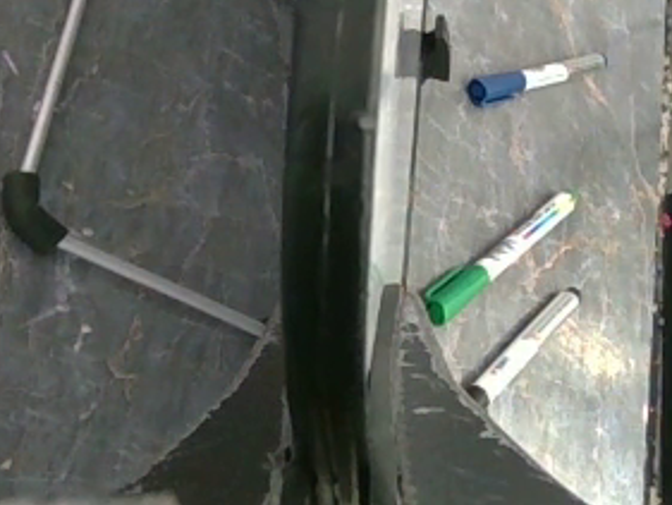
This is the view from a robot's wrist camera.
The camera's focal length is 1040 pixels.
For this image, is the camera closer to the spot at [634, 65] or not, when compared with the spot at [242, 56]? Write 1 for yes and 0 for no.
0

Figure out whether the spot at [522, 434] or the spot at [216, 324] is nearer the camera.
the spot at [216, 324]

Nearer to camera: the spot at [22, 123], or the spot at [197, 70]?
the spot at [22, 123]

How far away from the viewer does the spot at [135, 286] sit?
33.0 centimeters

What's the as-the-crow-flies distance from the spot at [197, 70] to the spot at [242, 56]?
2.6 centimeters

